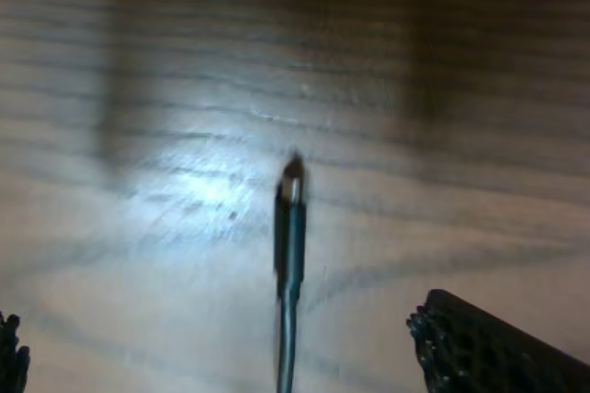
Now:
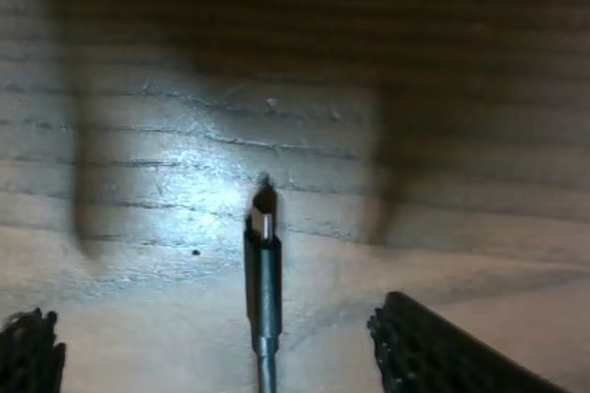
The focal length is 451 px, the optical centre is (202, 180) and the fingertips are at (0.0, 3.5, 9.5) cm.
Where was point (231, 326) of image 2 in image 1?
[259, 285]
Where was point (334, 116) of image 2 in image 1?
[353, 101]
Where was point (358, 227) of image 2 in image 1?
[370, 199]
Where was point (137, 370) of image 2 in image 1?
[171, 326]
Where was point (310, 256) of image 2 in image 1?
[330, 223]
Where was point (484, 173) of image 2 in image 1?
[475, 156]
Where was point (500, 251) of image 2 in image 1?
[492, 226]
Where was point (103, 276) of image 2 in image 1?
[150, 234]
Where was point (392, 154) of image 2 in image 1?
[401, 135]
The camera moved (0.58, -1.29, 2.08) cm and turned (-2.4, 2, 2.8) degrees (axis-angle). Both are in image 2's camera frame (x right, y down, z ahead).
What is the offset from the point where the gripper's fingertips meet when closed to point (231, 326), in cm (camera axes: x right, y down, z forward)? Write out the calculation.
Match in image 1: (259, 285)
Lens distortion: small
Corrected for the turn = (259, 285) rotated by (2.4, -2, -2.8) degrees = (247, 262)
Parallax in y = 262 - 326 = -64 px
Pixels from centre = 262 - 180 = 82 px
Depth = (focal length · move down - pixels from centre · move ahead) / parallax = (451 · (-1.29) - 82 · 2.08) / (-64) = (-581.79 - 170.56) / (-64) = -752.35 / (-64) = 11.8 cm
Right of the camera = (x - centre x) · depth / focal length = (231 - 202) · 11.8 / 451 = 0.8 cm
Down from the camera = (y - centre y) · depth / focal length = (326 - 180) · 11.8 / 451 = 3.8 cm
Offset = (right, down, depth) - fingertips = (0.8, 3.8, 11.8) - (0.0, 3.5, 9.5) = (0.8, 0.3, 2.3) cm
Between the fingers? no
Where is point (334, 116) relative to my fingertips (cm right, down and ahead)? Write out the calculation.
Match in image 1: (353, 101)
Lens distortion: small
Corrected for the turn = (353, 101) rotated by (2.4, -2, -2.8) degrees = (332, 75)
Parallax in y = 75 - 116 = -41 px
Pixels from centre = 75 - 180 = -105 px
Depth = (focal length · move down - pixels from centre · move ahead) / parallax = (451 · (-1.29) - (-105) · 2.08) / (-41) = (-581.79 - (-218.4)) / (-41) = -363.39 / (-41) = 8.9 cm
Right of the camera = (x - centre x) · depth / focal length = (334 - 202) · 8.9 / 451 = 2.6 cm
Down from the camera = (y - centre y) · depth / focal length = (116 - 180) · 8.9 / 451 = -1.3 cm
Offset = (right, down, depth) - fingertips = (2.6, -1.3, 8.9) - (0.0, 3.5, 9.5) = (2.6, -4.8, -0.6) cm
Between the fingers? no
